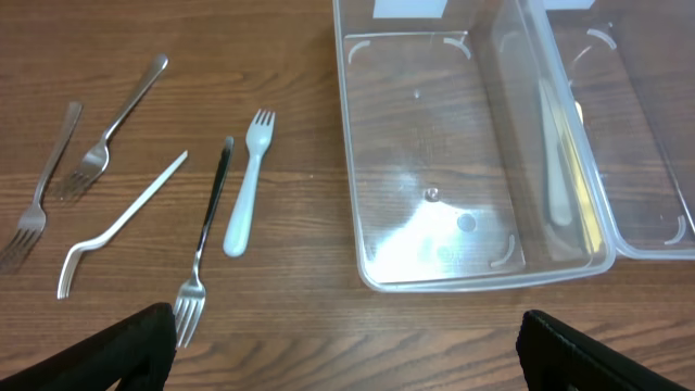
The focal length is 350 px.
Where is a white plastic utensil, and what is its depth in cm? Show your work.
Position in the image: (258, 135)
Edges: (233, 257), (264, 110)
Apparent size = √((264 - 233)² + (257 - 110)²) = 150 px
Physical size ≈ 15.8 cm
Depth = focal length · physical size / apparent size = 350 · 15.8 / 150 = 36.9 cm
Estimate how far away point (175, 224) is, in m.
0.336
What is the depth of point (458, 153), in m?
0.376
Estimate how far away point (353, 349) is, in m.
0.308
